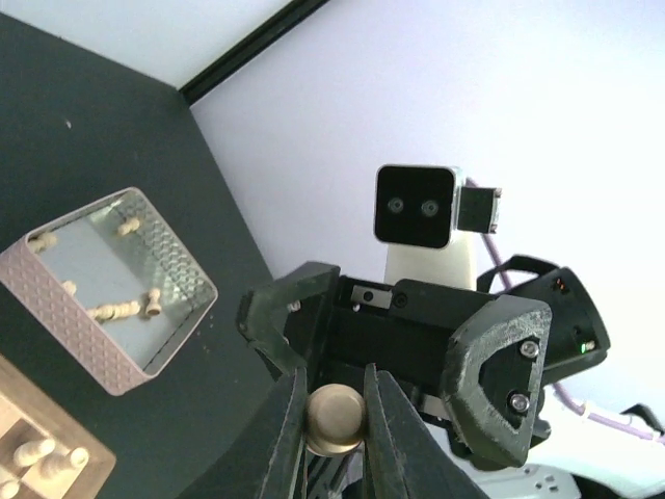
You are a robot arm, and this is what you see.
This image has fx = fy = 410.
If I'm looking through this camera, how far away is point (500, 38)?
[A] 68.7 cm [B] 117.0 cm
A
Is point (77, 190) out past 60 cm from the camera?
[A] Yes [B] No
B
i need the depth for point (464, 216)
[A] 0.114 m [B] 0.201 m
B
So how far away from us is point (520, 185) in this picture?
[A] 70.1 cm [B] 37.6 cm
A
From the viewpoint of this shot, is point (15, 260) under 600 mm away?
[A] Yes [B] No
A
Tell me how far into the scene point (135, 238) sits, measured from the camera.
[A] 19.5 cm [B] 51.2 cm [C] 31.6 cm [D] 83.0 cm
B
